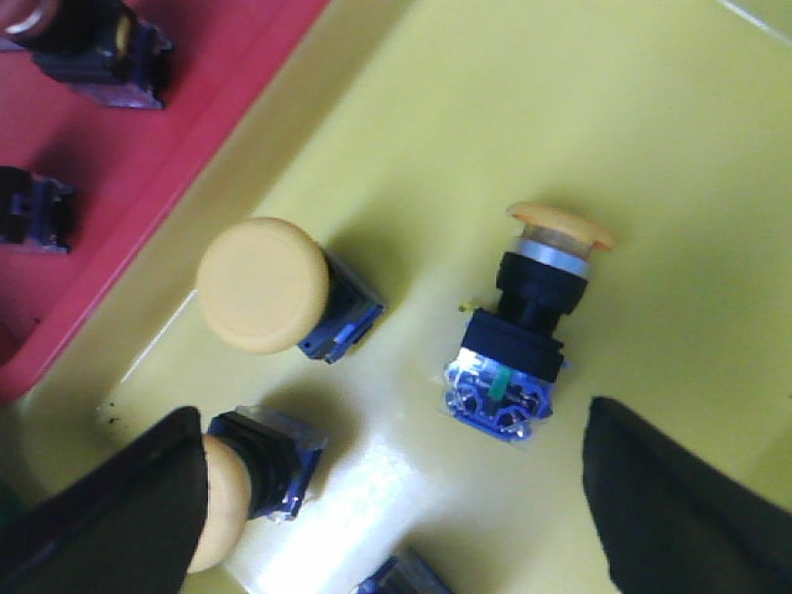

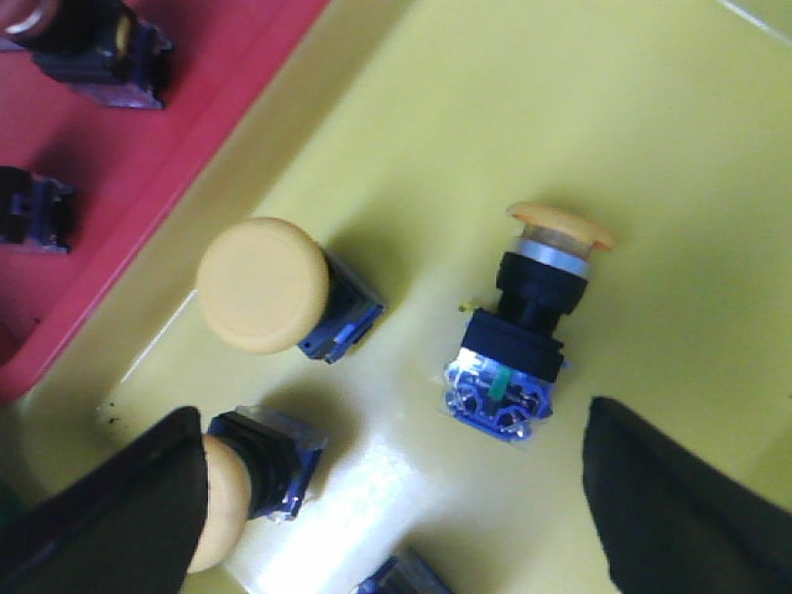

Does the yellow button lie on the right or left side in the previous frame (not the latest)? left
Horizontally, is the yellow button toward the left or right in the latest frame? left
